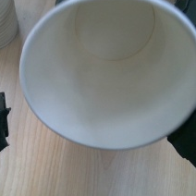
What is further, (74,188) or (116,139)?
(74,188)

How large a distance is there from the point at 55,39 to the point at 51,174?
0.530ft

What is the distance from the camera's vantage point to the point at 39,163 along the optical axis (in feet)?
0.701

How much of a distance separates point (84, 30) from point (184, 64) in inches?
2.87

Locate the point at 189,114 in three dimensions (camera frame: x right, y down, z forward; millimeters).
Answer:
(34, 6, 81)

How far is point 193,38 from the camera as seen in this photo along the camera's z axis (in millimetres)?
77

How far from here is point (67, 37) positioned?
0.123 m

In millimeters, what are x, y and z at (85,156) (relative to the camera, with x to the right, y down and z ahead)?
(-15, 67, 229)

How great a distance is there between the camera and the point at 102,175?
230 millimetres

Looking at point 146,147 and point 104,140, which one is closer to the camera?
point 104,140

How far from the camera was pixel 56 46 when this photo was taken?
110 mm

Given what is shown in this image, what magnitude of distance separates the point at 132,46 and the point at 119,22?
0.062 ft

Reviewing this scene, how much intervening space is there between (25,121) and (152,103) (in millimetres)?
155

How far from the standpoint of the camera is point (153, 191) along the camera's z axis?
0.242m

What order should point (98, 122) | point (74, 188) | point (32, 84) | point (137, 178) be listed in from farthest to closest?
point (137, 178), point (74, 188), point (98, 122), point (32, 84)

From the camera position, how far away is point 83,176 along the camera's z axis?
0.734 ft

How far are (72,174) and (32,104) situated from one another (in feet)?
0.498

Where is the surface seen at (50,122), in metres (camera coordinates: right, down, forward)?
(-0.024, 0.013, 0.101)

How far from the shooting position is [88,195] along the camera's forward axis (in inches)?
8.71

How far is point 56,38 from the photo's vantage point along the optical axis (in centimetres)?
10.6

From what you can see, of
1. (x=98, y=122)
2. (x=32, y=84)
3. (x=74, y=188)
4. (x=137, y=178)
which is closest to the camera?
(x=32, y=84)
